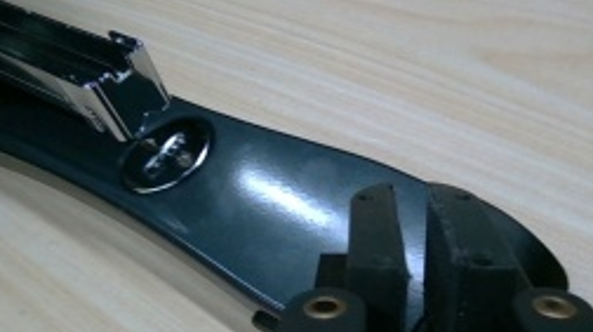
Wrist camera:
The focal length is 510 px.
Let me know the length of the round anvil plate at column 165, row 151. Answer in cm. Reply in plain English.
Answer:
At its longest, the round anvil plate at column 165, row 151 measures roughly 2.5cm.
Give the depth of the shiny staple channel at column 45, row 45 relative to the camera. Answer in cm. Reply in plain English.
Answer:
Relative to the camera, the shiny staple channel at column 45, row 45 sits at a depth of 13.0cm.
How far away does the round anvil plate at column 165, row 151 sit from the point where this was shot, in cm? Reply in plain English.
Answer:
In camera coordinates, the round anvil plate at column 165, row 151 has a depth of 13.5cm.
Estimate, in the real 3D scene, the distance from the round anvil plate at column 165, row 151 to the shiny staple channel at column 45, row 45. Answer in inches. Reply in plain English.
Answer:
Taking depth into account, the round anvil plate at column 165, row 151 and the shiny staple channel at column 45, row 45 are 1.6in apart.
